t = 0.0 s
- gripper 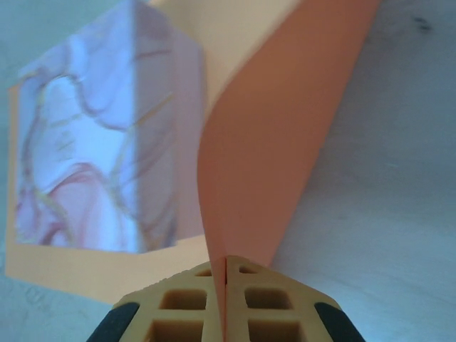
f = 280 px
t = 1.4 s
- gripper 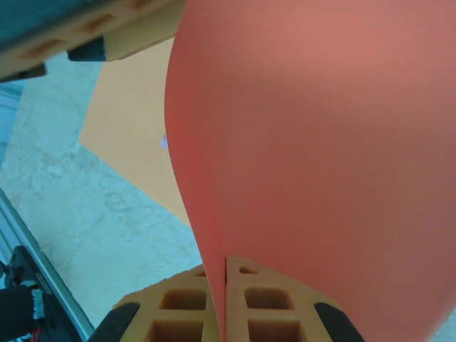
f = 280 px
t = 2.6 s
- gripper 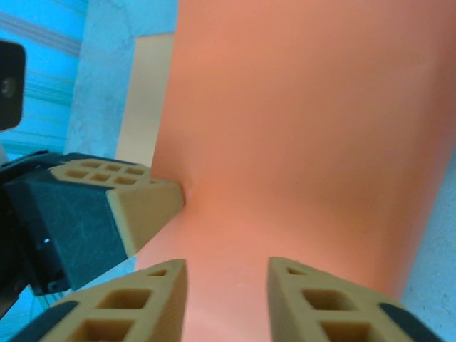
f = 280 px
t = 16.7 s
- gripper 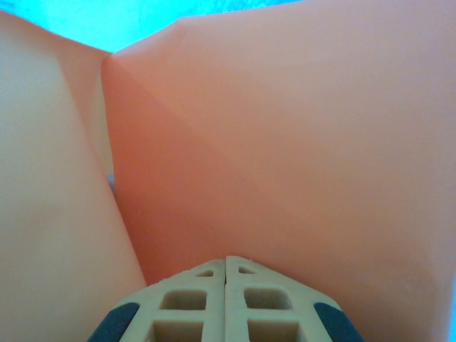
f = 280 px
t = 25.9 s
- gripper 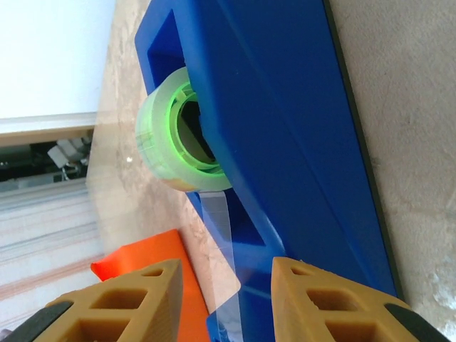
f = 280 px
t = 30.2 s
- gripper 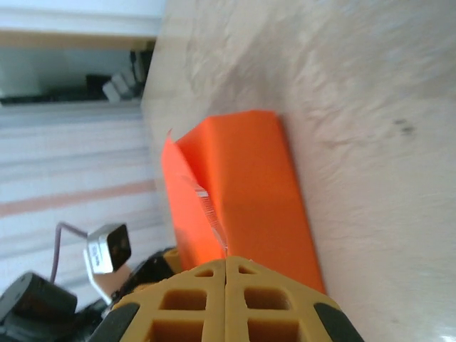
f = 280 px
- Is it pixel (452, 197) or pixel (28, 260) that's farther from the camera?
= pixel (28, 260)
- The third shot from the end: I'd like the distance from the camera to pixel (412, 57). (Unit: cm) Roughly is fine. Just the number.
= 7
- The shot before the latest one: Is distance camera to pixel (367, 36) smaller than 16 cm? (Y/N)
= Y
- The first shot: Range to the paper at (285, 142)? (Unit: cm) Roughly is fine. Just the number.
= 15
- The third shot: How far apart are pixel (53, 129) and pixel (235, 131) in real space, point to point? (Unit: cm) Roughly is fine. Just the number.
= 58
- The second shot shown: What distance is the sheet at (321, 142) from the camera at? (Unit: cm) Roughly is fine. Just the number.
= 15
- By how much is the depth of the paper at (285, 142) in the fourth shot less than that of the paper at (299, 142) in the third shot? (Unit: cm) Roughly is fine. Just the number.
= 5
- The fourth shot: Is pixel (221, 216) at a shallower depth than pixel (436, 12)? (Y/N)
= N
